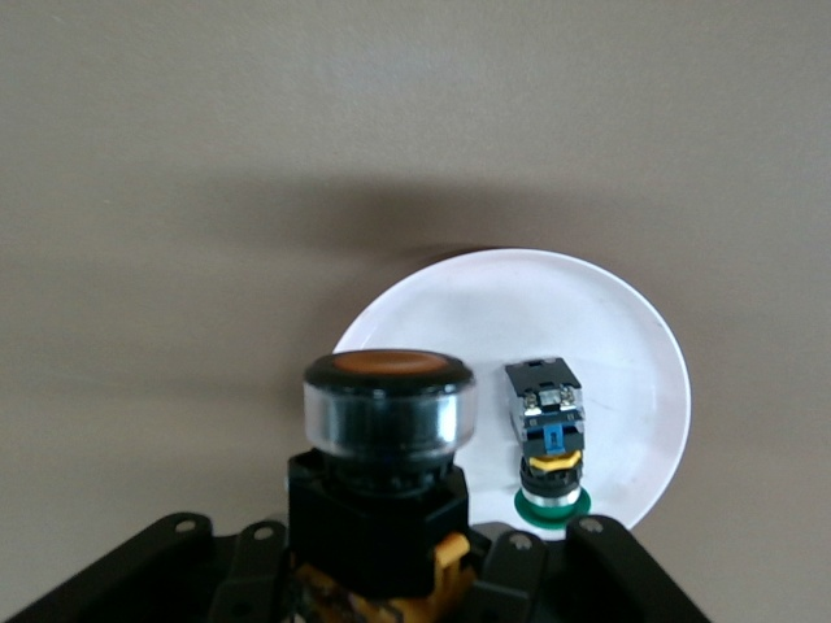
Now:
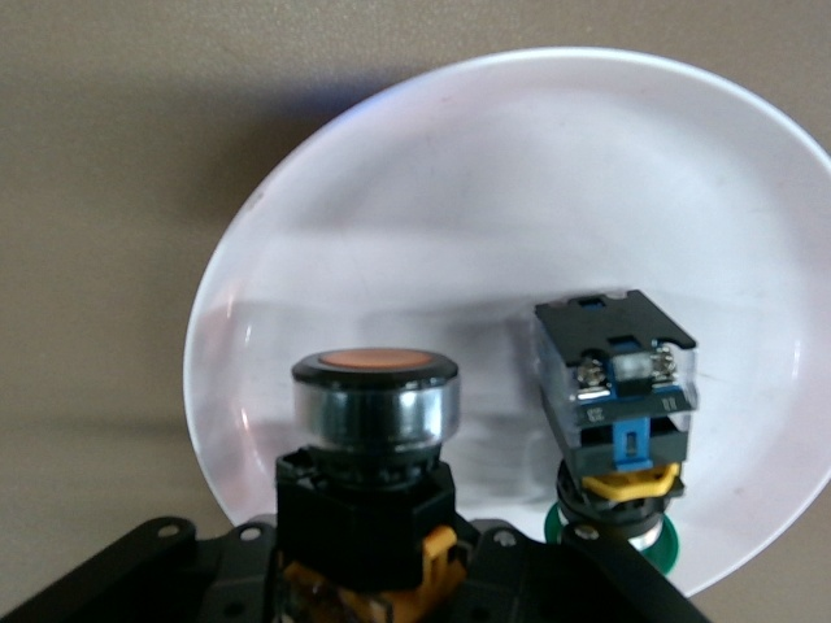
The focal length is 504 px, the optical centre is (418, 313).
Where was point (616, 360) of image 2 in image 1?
[541, 393]
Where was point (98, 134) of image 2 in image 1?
[279, 275]
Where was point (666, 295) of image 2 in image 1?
[579, 360]
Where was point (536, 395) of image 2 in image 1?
[508, 418]
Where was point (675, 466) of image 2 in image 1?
[578, 452]
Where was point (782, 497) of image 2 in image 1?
[655, 481]
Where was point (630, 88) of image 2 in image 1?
[547, 260]
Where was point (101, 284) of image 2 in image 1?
[268, 351]
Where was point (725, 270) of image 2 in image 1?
[610, 347]
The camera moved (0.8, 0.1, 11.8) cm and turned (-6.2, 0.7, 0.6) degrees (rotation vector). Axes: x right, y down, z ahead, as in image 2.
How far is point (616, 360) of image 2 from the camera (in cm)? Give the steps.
Same point in image 1: (541, 393)
Lens distortion: small
With the camera's turn undone = (541, 393) rotated by (6.2, -0.7, -0.6) degrees = (534, 336)
Parallax in x = 534 - 616 = -82 px
Pixels from centre = 534 - 418 = 116 px
Depth = (focal length * move right - pixels from centre * move ahead) / parallax = (504 * 0.8 - 116 * 11.8) / (-82) = (403.2 - 1368.8) / (-82) = -965.6 / (-82) = 11.8 cm
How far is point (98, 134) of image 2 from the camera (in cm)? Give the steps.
Same point in image 1: (279, 275)
Lens distortion: small
With the camera's turn undone = (279, 275) rotated by (6.2, -0.7, -0.6) degrees = (270, 221)
Parallax in x = 270 - 98 = 172 px
Pixels from centre = 270 - 418 = -148 px
Depth = (focal length * move right - pixels from centre * move ahead) / parallax = (504 * 0.8 - (-148) * 11.8) / 172 = (403.2 - (-1746.4)) / 172 = 2149.6 / 172 = 12.5 cm
